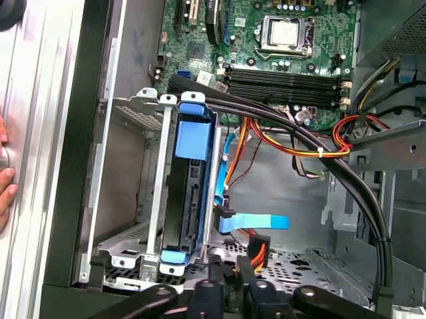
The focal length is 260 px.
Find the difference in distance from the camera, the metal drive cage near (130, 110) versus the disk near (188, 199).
About 0.042m.
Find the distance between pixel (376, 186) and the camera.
About 0.318m.
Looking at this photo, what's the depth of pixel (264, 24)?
About 0.332m.
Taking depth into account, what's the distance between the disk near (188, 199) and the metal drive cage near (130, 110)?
About 0.101m.
